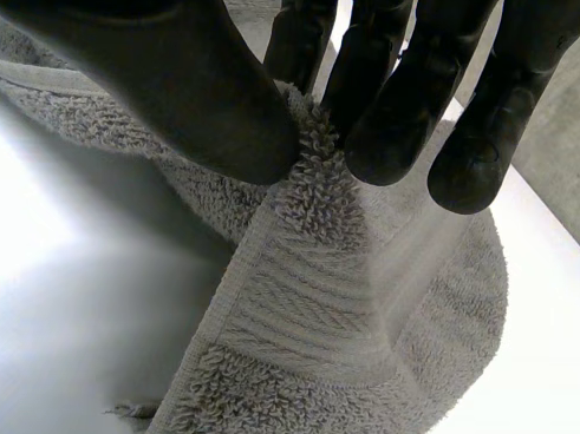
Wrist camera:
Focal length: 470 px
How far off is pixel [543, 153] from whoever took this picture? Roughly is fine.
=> Approximately 62 centimetres.
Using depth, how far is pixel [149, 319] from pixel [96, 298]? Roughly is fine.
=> Approximately 2 centimetres.
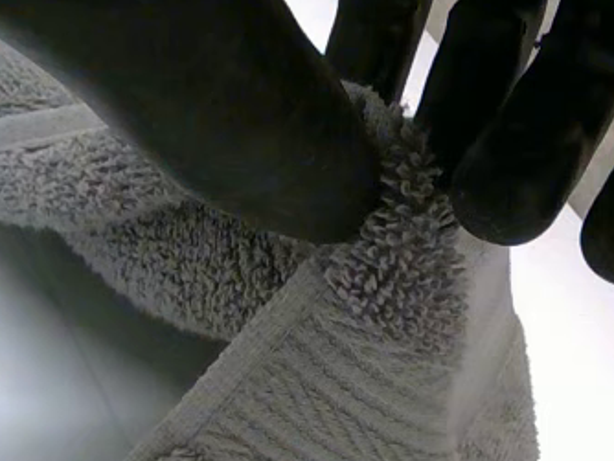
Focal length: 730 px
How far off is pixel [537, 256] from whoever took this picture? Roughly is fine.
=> Approximately 56 centimetres.
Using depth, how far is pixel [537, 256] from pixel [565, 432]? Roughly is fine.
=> Approximately 19 centimetres.
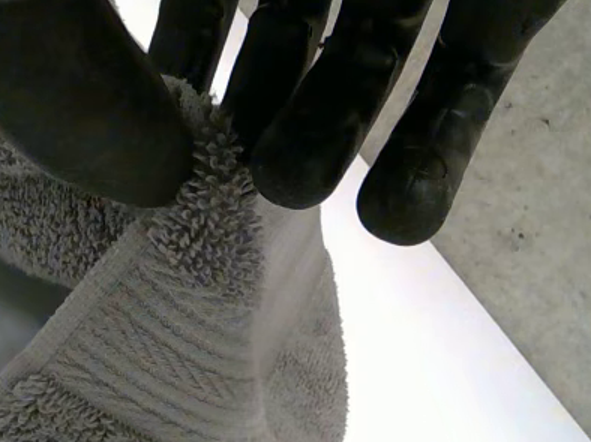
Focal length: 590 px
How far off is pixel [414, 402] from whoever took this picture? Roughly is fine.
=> Approximately 42 centimetres.
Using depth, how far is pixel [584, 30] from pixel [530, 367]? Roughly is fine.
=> Approximately 34 centimetres.
